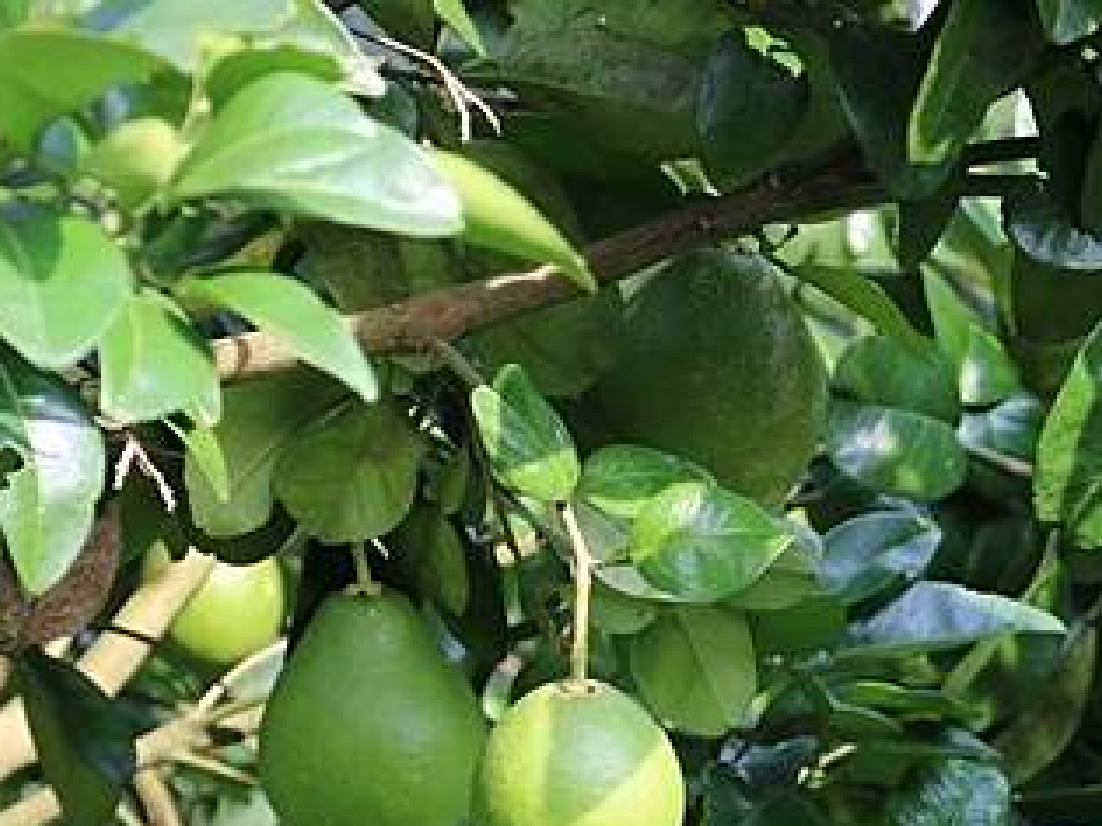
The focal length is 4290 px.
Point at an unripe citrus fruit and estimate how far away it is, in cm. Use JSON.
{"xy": [372, 729], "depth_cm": 211.6}
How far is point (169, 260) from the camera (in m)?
1.782
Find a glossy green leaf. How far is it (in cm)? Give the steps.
Location: (316, 162)
Edge pixels: (204, 131), (460, 204)
Apparent size = sqrt((460 - 204)^2 + (204 - 131)^2) = 266 px
Real size ≈ 10.6 cm
Distance = focal length * real size / apparent size = 4290 * 10.6 / 266 = 171.0 cm
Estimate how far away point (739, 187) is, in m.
2.136
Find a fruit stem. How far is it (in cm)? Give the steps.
Location: (578, 593)
Edge pixels: (568, 502), (582, 684)
Apparent size = sqrt((582 - 568)^2 + (684 - 502)^2) = 183 px
Real size ≈ 8.7 cm
Distance = focal length * real size / apparent size = 4290 * 8.7 / 183 = 204.0 cm
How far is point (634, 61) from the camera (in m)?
2.117
